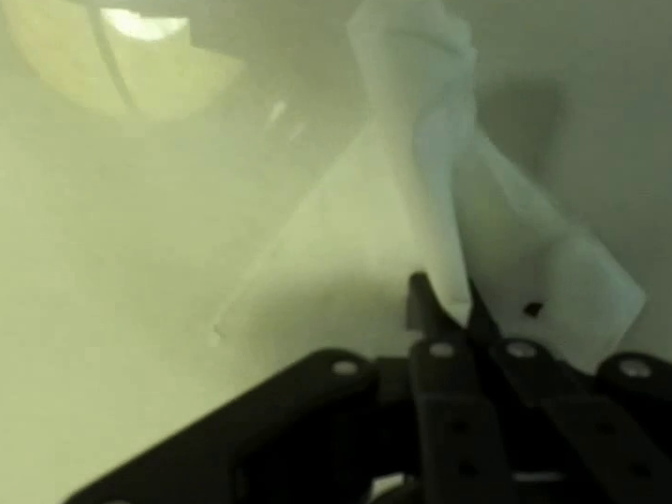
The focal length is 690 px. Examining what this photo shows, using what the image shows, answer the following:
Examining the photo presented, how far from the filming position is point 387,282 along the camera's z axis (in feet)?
0.556

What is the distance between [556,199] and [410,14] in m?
0.058

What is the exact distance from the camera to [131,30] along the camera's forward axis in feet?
0.488

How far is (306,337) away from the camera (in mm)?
174

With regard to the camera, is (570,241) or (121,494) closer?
(121,494)

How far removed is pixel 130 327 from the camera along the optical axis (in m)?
0.171

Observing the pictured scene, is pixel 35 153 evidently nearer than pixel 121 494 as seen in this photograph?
No

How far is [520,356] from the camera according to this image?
127mm

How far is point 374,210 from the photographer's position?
0.163 metres

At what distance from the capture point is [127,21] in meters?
0.148

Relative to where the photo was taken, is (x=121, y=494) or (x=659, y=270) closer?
(x=121, y=494)

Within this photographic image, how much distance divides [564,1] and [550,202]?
0.045 m

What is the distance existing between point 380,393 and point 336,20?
0.267 feet

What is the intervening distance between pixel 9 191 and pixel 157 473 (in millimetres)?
95

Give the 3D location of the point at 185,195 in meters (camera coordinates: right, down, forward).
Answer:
(-0.036, -0.013, 0.161)

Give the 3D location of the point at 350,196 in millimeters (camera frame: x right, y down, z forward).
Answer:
(3, -13, 162)

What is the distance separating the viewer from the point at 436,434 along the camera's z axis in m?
0.096

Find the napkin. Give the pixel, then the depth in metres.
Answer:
(426, 184), 0.143 metres
